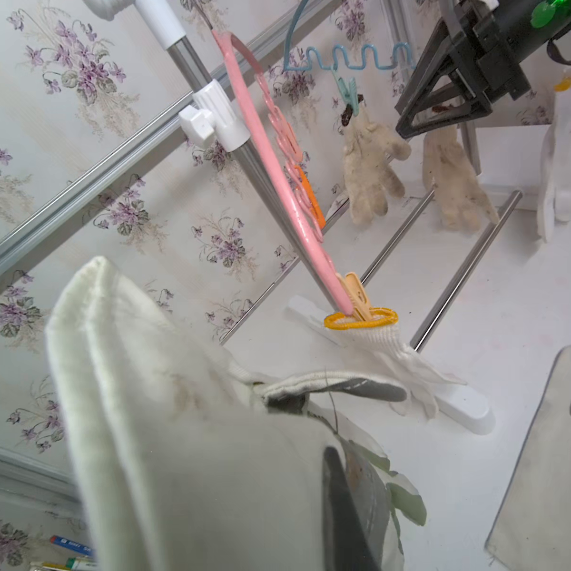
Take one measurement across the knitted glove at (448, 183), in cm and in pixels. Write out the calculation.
Physical span ≈ 7.3 cm
Opposite edges: (434, 191), (474, 172)
Span in pixels = sqrt((474 - 434)^2 + (191 - 172)^2) = 44 px
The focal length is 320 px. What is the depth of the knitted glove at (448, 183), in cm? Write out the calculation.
Depth = focal length * physical span / span in pixels = 320 * 7.3 / 44 = 53.1 cm
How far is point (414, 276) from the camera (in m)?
0.587
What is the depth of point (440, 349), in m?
0.477
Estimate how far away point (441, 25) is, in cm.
26.8
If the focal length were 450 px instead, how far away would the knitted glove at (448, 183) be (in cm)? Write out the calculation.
Depth = focal length * physical span / span in pixels = 450 * 7.3 / 44 = 74.7 cm
